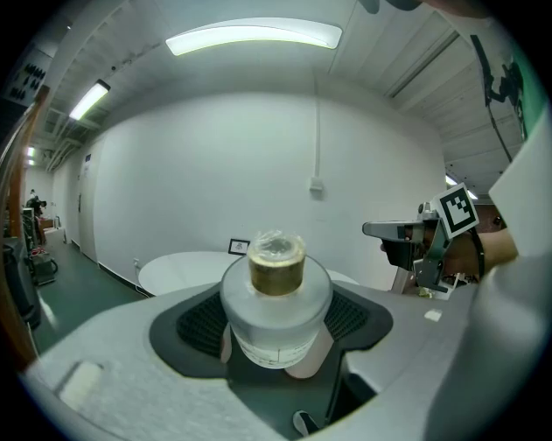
How far is the brass-coloured cap seen at (276,264) from where the picture was taken? Answer in a sentence.
Answer:
That's 5.6 cm.
Is the spot at pixel (354,215) farther from the camera than the small bottle seen at (276,311), or is it the other way around? Answer in a sentence.
Answer:
The spot at pixel (354,215), it's more distant.
What distance separates the spot at pixel (313,115) from the camera? Tell me briefly.
Answer:
About 91.0 cm from the camera.
What is the depth value of the spot at pixel (365,181)? Answer in a sentence.
Answer:
It's roughly 94.8 cm from the lens.
